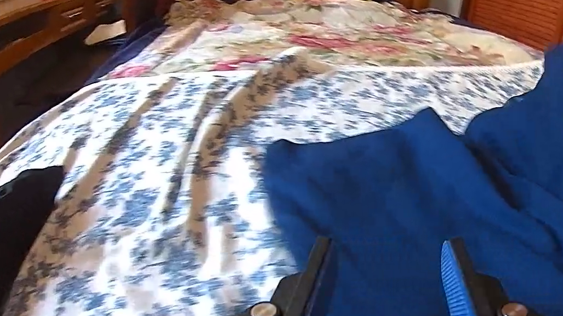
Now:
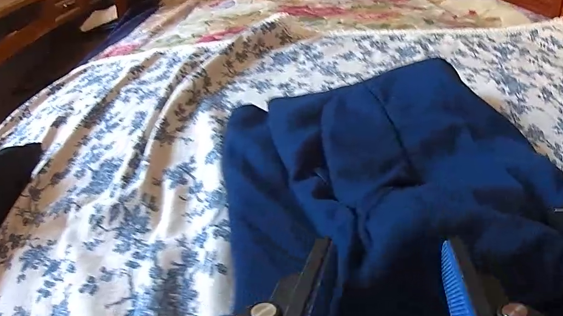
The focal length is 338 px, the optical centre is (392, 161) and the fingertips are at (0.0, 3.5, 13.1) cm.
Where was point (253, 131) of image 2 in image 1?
[293, 171]
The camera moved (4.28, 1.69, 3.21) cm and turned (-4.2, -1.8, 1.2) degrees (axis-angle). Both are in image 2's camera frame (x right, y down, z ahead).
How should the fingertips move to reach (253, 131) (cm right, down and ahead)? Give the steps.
In image 1: (293, 171)
Lens distortion: too large to triangulate
Depth by eye: about 28.3 cm
Right of the camera: about -12.4 cm
Down from the camera: about -2.7 cm
From the fingertips = (right, down, depth) - fingertips = (-12.4, -2.7, 28.3) - (0.0, 3.5, 13.1) = (-12.4, -6.2, 15.2) cm
Between the fingers? no
